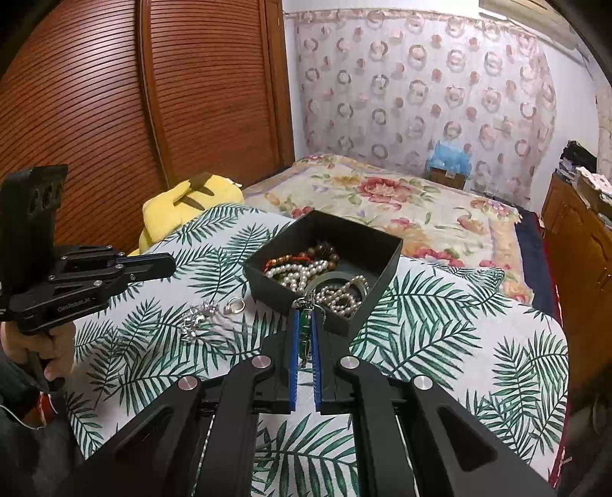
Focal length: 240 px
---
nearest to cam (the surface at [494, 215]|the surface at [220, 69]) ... the surface at [220, 69]
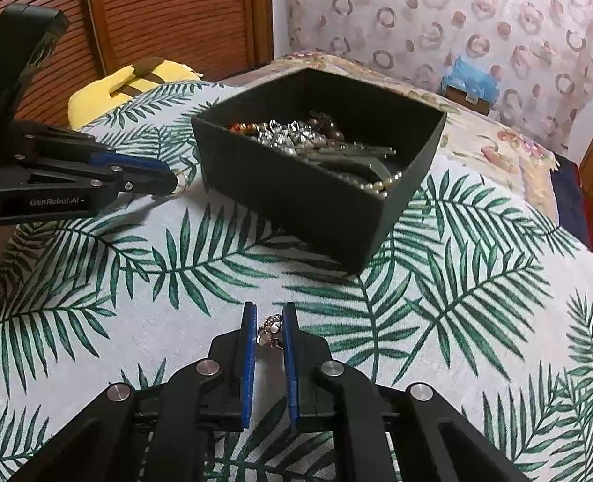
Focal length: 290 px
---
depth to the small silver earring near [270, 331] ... 127 millimetres
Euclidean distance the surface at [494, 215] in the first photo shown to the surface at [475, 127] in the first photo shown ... 994 millimetres
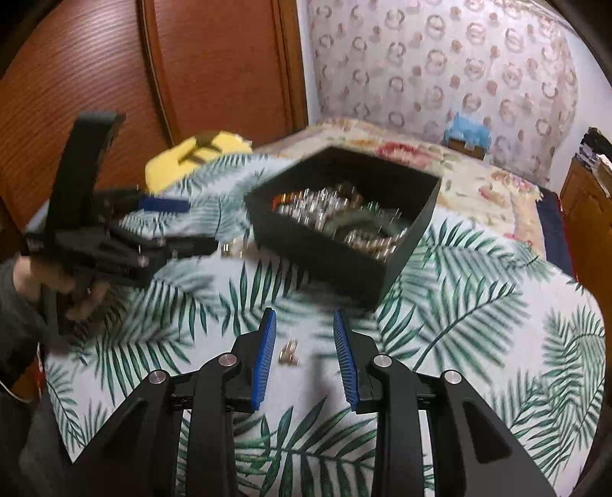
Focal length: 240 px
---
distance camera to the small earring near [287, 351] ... 151 millimetres
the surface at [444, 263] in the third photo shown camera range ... 185 millimetres
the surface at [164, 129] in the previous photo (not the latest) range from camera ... 262 millimetres
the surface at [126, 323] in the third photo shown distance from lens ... 175 millimetres
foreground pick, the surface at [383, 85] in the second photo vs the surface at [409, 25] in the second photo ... the surface at [383, 85] in the second photo
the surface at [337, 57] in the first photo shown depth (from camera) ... 1480 millimetres
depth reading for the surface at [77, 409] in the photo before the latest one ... 96 millimetres
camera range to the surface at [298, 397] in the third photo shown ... 129 millimetres
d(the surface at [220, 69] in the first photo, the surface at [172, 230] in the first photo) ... 806 millimetres
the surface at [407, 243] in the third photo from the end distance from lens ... 758 millimetres
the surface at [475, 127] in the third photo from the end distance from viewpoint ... 1279 millimetres
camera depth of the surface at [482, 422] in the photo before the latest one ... 101 millimetres
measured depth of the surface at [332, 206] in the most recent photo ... 223 millimetres
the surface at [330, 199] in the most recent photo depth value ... 228 millimetres
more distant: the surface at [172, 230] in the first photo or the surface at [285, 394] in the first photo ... the surface at [172, 230] in the first photo
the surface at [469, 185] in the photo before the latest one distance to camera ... 209 millimetres
